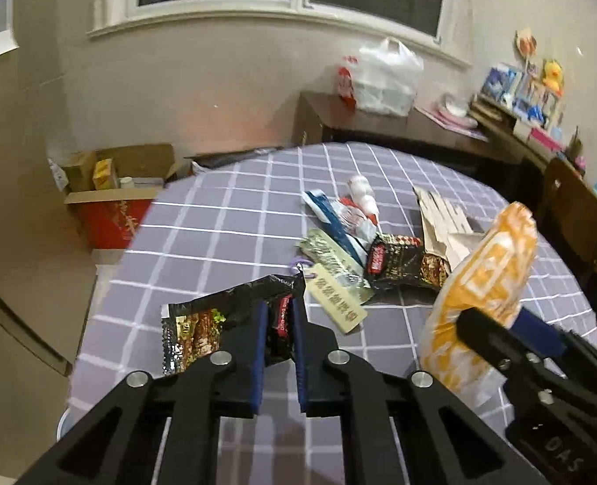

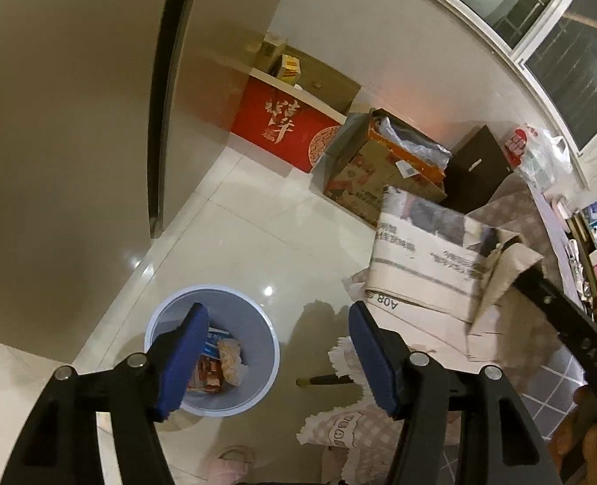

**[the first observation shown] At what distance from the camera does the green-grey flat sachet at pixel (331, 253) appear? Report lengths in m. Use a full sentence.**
The green-grey flat sachet at pixel (331, 253) is at a depth of 0.210 m.

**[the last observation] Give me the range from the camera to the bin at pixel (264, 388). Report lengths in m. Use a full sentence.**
Looking through the camera, the bin at pixel (264, 388) is about 0.423 m away.

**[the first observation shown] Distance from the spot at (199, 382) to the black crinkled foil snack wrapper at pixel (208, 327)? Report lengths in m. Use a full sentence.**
The estimated distance from the spot at (199, 382) to the black crinkled foil snack wrapper at pixel (208, 327) is 0.066 m.

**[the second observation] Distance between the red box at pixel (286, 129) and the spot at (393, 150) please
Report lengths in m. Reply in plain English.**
Straight-line distance, the red box at pixel (286, 129) to the spot at (393, 150): 0.407 m.

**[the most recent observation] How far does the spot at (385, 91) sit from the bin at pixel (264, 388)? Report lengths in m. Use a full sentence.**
The spot at (385, 91) lies at a distance from the bin at pixel (264, 388) of about 1.089 m.

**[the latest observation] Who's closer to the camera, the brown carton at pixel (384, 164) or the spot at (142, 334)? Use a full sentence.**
Between the spot at (142, 334) and the brown carton at pixel (384, 164), the nearer to the camera turns out to be the spot at (142, 334).

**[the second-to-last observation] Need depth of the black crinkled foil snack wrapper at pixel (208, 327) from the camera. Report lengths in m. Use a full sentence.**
From where the picture was taken, the black crinkled foil snack wrapper at pixel (208, 327) is about 0.124 m away.

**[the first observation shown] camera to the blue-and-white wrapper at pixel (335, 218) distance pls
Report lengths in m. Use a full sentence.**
The scene depth at the blue-and-white wrapper at pixel (335, 218) is 0.238 m.

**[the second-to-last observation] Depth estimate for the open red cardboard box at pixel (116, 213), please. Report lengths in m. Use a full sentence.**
The depth of the open red cardboard box at pixel (116, 213) is 0.869 m.

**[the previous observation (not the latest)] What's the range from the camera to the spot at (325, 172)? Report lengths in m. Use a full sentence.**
The estimated depth of the spot at (325, 172) from the camera is 0.319 m.

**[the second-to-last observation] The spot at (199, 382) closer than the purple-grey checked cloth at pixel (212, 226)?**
yes

